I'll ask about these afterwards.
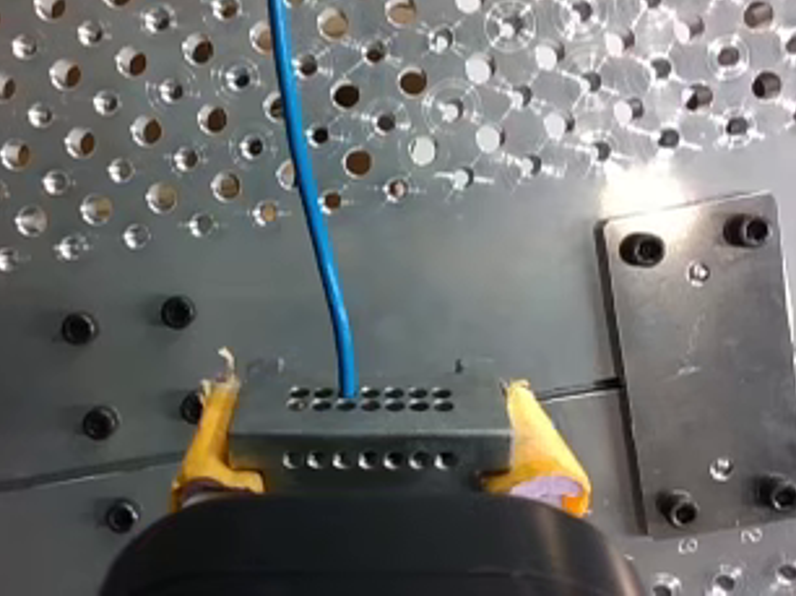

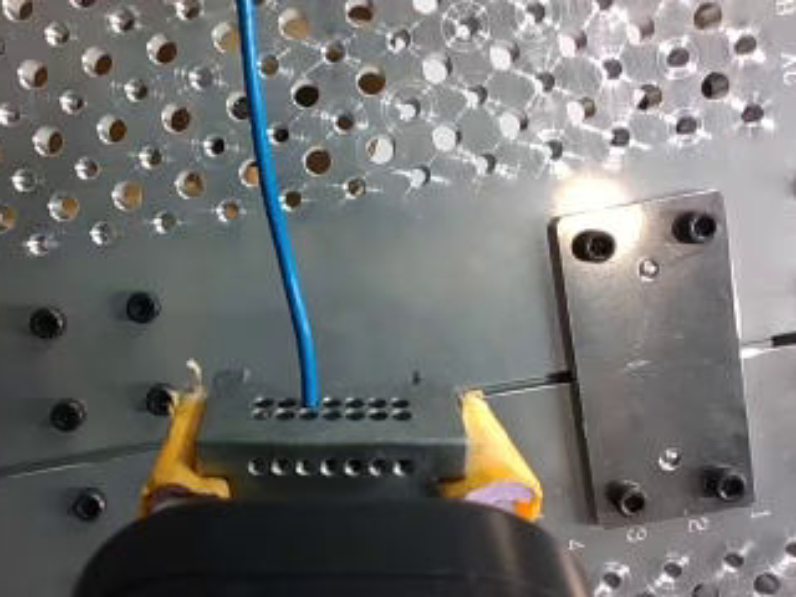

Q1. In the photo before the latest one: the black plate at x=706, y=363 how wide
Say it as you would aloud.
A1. five centimetres

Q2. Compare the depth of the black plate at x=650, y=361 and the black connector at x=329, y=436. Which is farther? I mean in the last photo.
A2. the black plate

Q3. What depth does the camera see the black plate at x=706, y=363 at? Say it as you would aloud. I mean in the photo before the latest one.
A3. twenty-three centimetres

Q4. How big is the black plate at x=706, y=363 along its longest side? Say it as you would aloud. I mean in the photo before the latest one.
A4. ten centimetres

